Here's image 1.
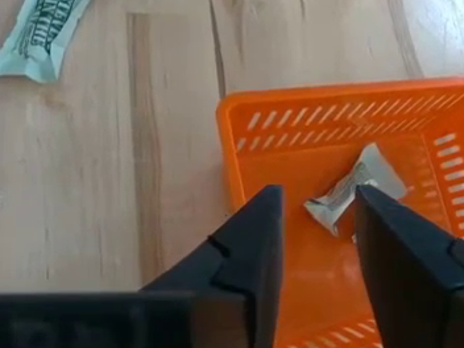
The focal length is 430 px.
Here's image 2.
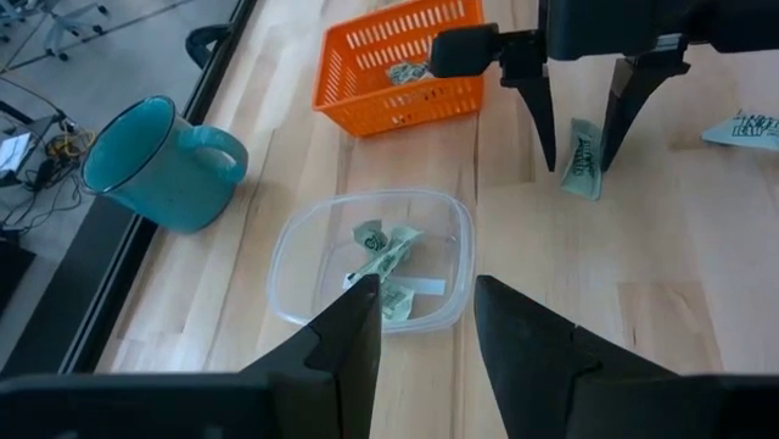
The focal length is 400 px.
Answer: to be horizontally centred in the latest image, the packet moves left.
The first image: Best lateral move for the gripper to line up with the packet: left.
